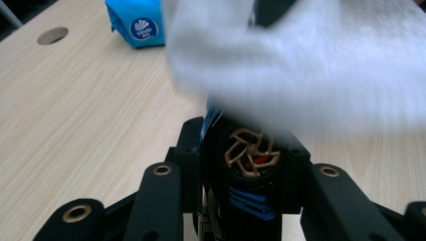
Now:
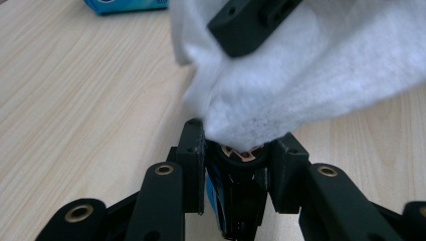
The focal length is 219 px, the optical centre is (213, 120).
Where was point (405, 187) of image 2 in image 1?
[370, 190]
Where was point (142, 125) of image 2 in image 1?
[168, 137]
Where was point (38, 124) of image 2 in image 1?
[91, 135]
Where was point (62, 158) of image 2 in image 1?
[110, 161]
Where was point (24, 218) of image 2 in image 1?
hidden
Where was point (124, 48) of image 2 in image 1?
[154, 76]
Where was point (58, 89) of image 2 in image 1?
[105, 109]
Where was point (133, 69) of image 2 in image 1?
[161, 93]
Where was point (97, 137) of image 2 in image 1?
[135, 146]
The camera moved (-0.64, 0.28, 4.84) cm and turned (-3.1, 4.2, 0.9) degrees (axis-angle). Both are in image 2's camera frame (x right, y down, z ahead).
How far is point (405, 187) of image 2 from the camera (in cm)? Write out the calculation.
In image 1: (370, 190)
Lens distortion: small
Without the rotation = (370, 190) rotated by (3.1, -4.2, -0.9) degrees = (346, 172)
Parallax in x = 346 - 405 = -59 px
Pixels from centre = 346 - 213 = 133 px
Depth = (focal length × move right - pixels from centre × move ahead) / parallax = (219 × (-0.64) - 133 × 4.84) / (-59) = (-140.16 - 643.72) / (-59) = -783.88 / (-59) = 13.3 cm
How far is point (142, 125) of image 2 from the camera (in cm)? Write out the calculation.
In image 1: (168, 137)
Lens distortion: small
Without the rotation = (168, 137) rotated by (3.1, -4.2, -0.9) degrees = (151, 126)
Parallax in x = 151 - 142 = 9 px, too small to triangulate
Depth by eye ≈ 16.6 cm
